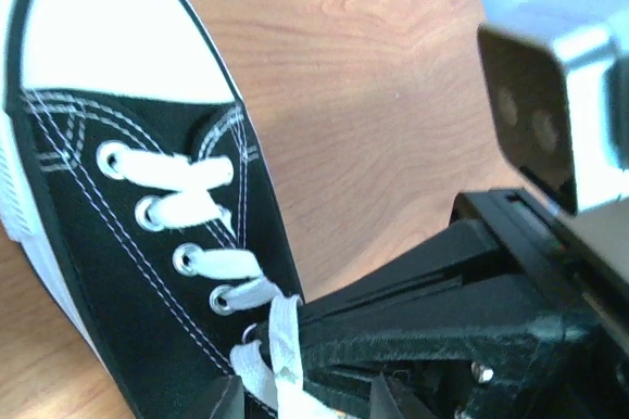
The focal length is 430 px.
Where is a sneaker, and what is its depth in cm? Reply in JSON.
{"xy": [127, 173], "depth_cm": 11.3}
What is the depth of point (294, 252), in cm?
20.8
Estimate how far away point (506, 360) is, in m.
0.104
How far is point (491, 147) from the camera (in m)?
0.425
